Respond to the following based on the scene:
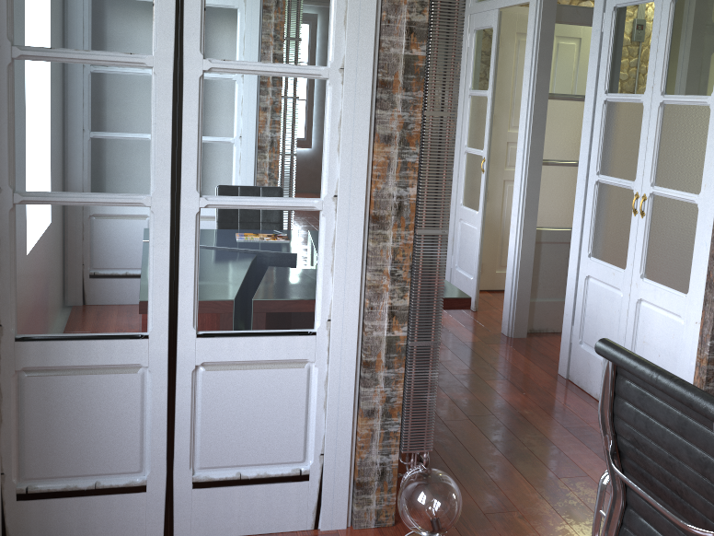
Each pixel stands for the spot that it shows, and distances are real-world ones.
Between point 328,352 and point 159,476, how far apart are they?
0.69m

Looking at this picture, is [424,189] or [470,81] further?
[470,81]

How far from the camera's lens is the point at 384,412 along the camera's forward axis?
2893 mm

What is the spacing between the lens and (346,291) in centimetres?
277

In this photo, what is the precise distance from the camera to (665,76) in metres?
3.76

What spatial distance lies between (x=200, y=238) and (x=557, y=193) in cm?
334

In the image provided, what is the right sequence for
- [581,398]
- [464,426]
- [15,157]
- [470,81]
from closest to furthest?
[15,157] → [464,426] → [581,398] → [470,81]

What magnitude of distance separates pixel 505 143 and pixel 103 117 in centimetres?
445

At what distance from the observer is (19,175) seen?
2473 millimetres

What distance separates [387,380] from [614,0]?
8.26 ft

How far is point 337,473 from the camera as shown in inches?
115

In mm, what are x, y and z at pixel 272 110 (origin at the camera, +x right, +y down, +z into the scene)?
(-271, -506, 2610)

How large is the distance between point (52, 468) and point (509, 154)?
466 cm

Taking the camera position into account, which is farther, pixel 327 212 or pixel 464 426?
pixel 464 426

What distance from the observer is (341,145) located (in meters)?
2.66

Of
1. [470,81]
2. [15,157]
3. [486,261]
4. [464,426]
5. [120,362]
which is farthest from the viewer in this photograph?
[486,261]

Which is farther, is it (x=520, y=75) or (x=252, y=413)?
(x=520, y=75)

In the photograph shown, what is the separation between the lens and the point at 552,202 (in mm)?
5401

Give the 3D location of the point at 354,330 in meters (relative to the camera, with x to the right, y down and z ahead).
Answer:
(-0.01, 0.21, 2.81)

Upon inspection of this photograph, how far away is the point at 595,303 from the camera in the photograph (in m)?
4.38

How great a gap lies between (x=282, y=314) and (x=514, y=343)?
9.42 feet

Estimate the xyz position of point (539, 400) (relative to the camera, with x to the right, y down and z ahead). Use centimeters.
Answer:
(97, 70, 432)

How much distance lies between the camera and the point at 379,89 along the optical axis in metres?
2.64
